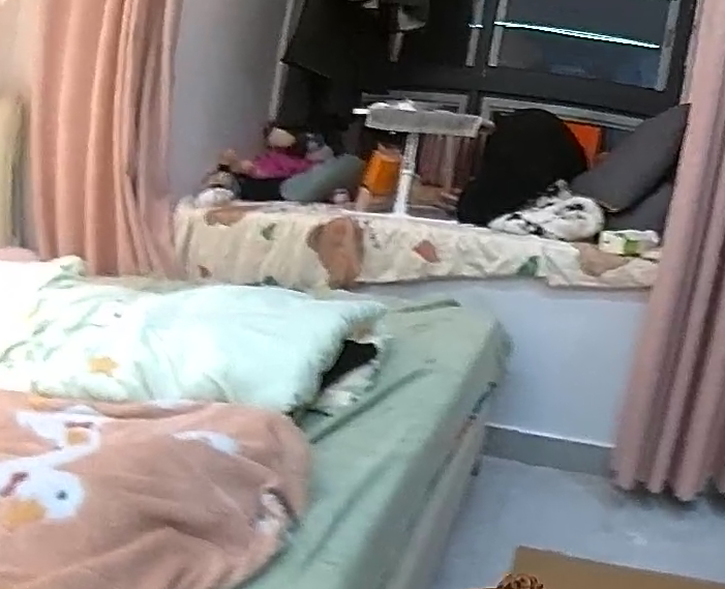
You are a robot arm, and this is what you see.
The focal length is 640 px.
Which of the surface at [703, 131] or the surface at [266, 363] is the shorter distance from the camera? Answer: surface at [266, 363]
For this image, is the camera closer to the surface at [672, 52] or not, when compared with the surface at [186, 388]? (Y/N) Answer: N
the surface at [560, 137] further than 4 ft from cam
(Y/N) Answer: Y
